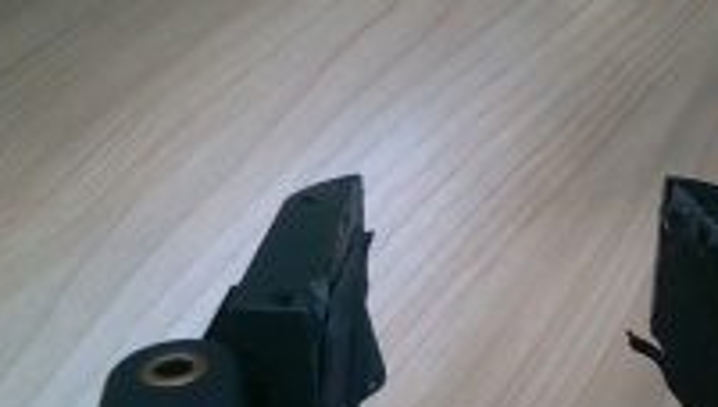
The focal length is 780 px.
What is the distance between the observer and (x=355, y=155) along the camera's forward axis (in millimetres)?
226

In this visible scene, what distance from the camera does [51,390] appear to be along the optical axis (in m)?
0.179

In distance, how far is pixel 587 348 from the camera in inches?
8.22

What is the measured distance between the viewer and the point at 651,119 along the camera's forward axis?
25.7cm

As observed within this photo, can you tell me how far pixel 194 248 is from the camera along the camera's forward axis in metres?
0.202

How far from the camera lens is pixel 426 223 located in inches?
8.63

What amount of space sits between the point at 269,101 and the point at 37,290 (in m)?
0.081

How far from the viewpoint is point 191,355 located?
0.076 meters

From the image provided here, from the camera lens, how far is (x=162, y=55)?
231 millimetres

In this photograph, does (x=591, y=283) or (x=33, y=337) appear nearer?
(x=33, y=337)

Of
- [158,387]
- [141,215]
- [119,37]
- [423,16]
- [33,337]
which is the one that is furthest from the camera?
[423,16]

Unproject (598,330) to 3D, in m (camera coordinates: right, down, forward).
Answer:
(0.068, 0.036, 0.212)

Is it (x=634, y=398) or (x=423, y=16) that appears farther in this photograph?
(x=423, y=16)

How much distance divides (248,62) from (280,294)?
167mm

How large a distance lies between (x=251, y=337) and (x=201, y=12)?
0.602 feet

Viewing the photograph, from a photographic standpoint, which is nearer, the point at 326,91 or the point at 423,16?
the point at 326,91

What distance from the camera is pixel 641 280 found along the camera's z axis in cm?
22.3

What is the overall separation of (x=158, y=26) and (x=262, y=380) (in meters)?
0.180

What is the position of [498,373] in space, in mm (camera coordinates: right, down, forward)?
(37, 45, 200)

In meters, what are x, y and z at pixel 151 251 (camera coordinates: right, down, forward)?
(-0.051, 0.012, 0.200)

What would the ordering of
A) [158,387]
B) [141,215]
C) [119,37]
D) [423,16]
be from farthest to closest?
[423,16] → [119,37] → [141,215] → [158,387]

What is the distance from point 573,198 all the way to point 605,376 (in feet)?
0.186

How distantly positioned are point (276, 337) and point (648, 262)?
0.586 ft
